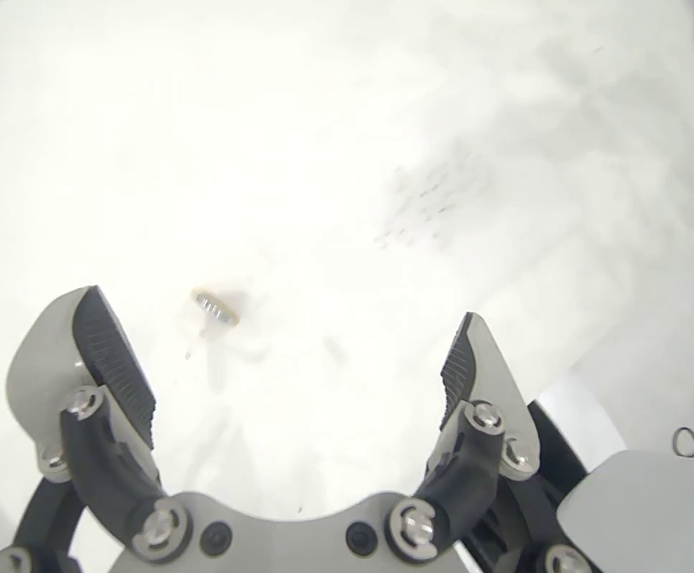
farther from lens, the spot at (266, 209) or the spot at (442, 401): The spot at (442, 401).
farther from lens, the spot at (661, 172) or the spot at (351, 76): The spot at (661, 172).
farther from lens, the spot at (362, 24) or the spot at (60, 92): The spot at (362, 24).
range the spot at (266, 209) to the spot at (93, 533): 32.6 cm.
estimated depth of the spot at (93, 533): 25.5 cm.
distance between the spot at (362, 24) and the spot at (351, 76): 5.4 cm.
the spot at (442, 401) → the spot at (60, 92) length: 44.6 cm.
